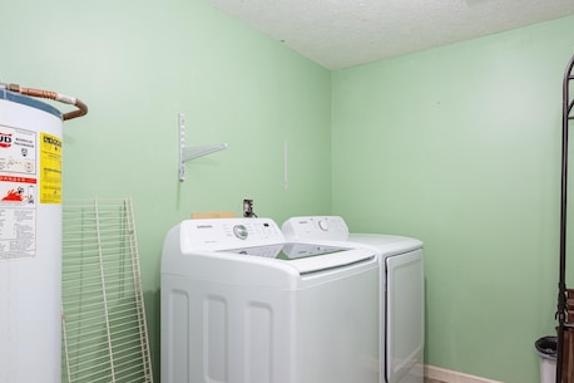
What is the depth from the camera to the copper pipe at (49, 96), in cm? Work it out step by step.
Edges: (7, 89), (87, 113)
Actual size parallel to the image plane ≈ 27.1 cm
Size in pixels = sqrt((87 - 7)^2 + (113 - 89)^2) = 84 px
Focal length ≈ 360 px
Depth = focal length * actual size / size in pixels = 360 * 27.1 / 84 = 116.1 cm
